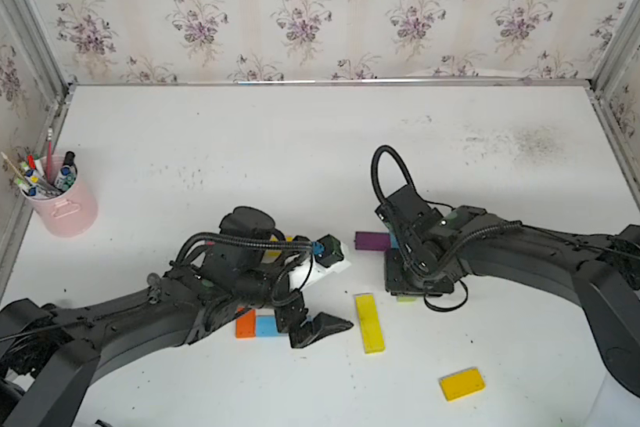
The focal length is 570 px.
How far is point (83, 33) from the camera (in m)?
1.180
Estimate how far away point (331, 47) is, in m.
1.214
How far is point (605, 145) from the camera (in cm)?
114.4
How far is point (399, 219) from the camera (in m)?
0.754
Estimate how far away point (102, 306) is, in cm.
54.0
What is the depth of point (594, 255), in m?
0.522
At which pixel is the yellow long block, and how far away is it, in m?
(372, 333), 0.884 m
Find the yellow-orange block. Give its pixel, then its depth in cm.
(462, 384), 83.9 cm
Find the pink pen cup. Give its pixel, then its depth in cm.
(71, 213), 94.8 cm
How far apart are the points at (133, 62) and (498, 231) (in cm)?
89.2
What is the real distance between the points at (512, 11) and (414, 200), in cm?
59.1
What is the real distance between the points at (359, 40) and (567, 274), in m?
0.772
